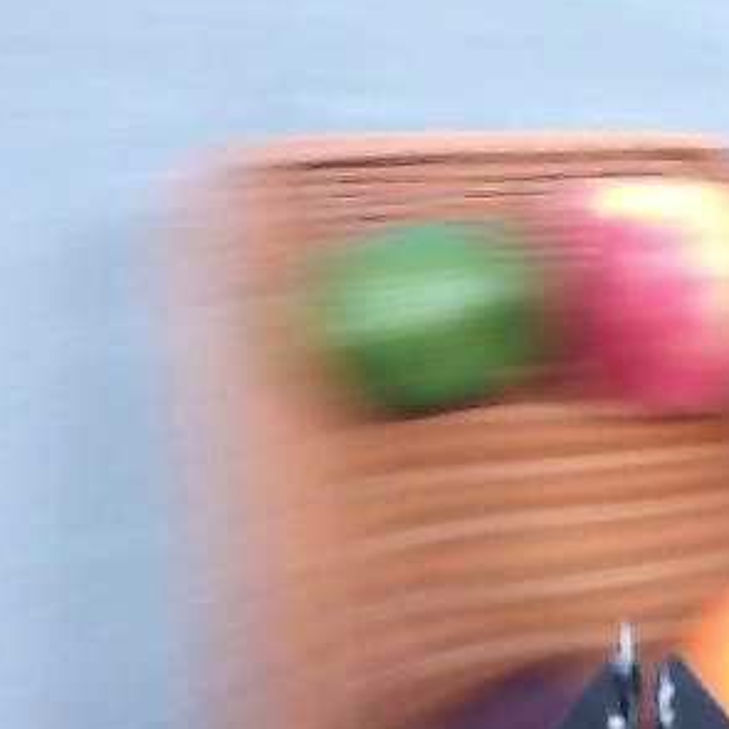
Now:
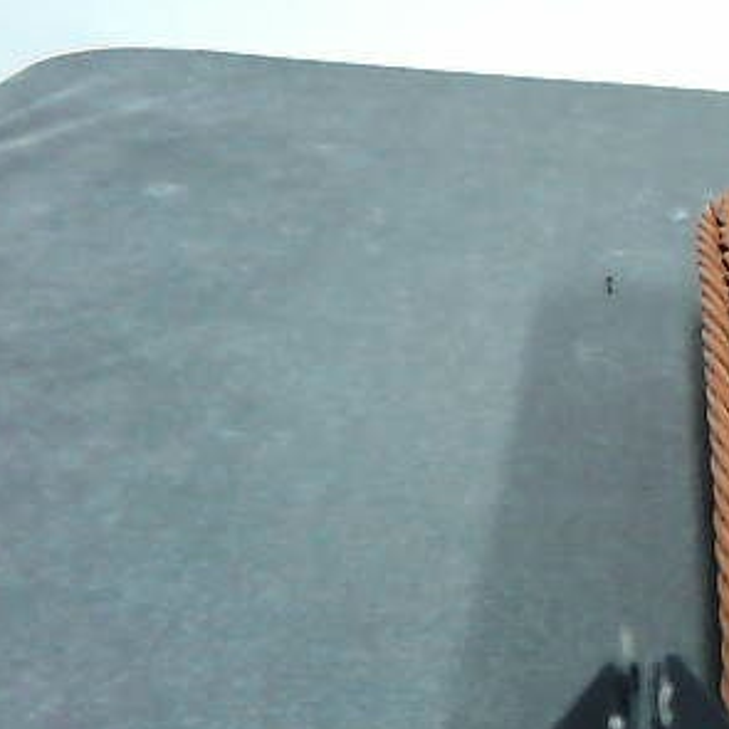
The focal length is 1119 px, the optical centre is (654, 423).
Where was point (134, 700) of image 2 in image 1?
out of view
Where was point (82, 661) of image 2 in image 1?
out of view
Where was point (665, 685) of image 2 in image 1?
on the gripper
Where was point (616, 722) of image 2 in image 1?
on the gripper
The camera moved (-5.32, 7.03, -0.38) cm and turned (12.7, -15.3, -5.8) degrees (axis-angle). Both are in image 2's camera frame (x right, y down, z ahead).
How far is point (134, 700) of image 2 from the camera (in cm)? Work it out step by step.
In image 1: out of view, so can't triangulate
Estimated depth ~ 26.5 cm
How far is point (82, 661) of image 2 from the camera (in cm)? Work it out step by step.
In image 1: out of view, so can't triangulate
Estimated depth ~ 27.4 cm
